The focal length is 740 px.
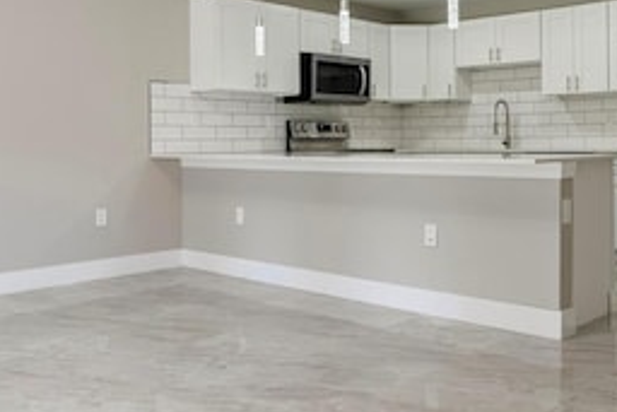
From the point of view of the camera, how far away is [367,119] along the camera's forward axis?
7524mm

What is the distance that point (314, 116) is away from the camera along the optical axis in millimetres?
7070

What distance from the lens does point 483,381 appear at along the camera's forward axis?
3.05 m

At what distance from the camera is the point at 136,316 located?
431 centimetres

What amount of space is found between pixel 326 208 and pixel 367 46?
8.61 feet

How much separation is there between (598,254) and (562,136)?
9.26 ft

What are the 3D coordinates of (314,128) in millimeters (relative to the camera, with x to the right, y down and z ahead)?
(67, -722, 6810)

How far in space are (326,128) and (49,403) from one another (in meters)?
4.40

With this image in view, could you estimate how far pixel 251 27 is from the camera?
233 inches

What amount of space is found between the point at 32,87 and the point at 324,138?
2.75 m

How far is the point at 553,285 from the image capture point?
365cm

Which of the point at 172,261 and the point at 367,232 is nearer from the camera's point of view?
the point at 367,232

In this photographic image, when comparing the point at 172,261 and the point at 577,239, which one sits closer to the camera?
the point at 577,239

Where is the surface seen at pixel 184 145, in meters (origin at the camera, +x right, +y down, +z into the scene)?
(-0.98, -0.49, 5.96)

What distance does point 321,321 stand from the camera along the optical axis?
4.11 meters

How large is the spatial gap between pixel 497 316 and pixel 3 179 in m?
3.25

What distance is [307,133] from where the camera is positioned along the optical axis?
22.1ft

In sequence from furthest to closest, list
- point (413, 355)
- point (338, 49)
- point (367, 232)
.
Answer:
point (338, 49) → point (367, 232) → point (413, 355)

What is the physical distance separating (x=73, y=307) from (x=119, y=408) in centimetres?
187

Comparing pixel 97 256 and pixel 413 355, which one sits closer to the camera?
pixel 413 355

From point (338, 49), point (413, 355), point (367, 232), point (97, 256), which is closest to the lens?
point (413, 355)

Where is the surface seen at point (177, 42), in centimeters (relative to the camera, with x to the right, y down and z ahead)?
(-102, -130, 583)

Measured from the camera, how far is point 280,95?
6.38m
